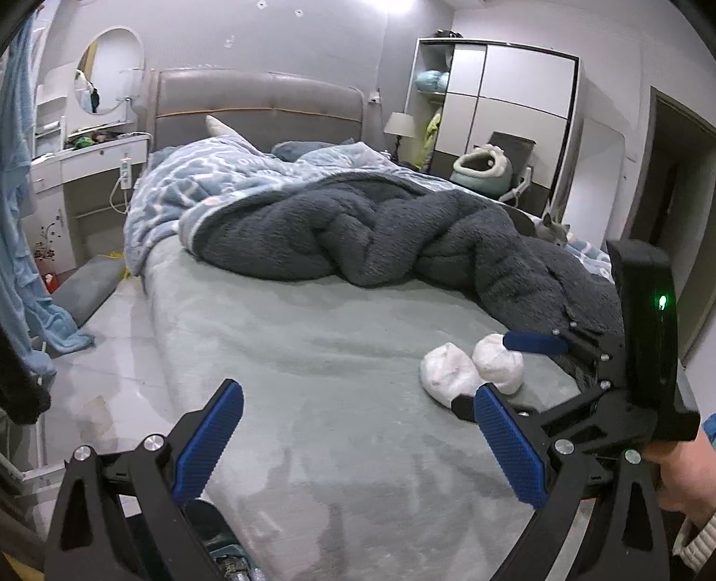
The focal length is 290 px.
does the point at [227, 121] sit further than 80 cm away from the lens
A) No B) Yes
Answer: B) Yes
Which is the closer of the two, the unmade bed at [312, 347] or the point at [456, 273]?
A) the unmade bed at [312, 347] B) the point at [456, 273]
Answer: A) the unmade bed at [312, 347]
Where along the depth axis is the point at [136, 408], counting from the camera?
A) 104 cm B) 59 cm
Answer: B) 59 cm
